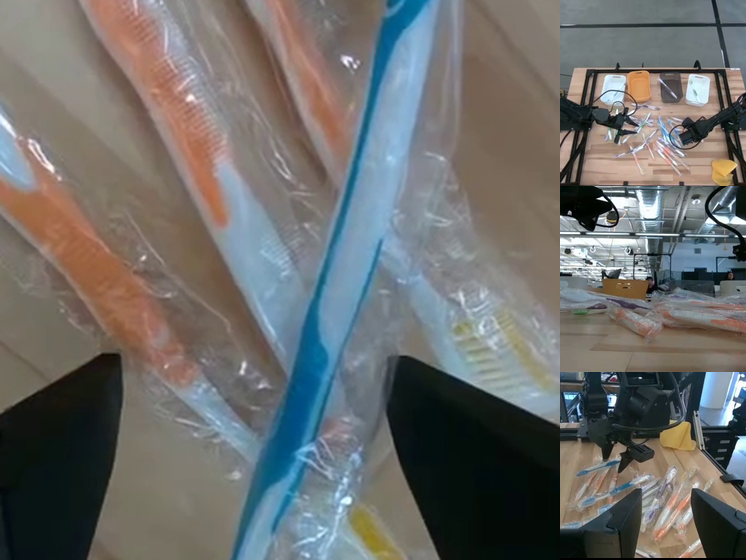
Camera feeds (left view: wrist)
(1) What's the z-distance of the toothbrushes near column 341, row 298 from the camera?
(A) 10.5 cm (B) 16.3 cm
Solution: A
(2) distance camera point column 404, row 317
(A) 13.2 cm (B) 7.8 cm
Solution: A
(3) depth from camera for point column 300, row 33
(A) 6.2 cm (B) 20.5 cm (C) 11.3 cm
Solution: C
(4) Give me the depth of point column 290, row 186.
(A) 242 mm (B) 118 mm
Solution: B
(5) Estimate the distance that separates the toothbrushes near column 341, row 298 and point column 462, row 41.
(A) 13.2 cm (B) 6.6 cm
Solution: B
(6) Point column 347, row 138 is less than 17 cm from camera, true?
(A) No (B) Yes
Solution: B
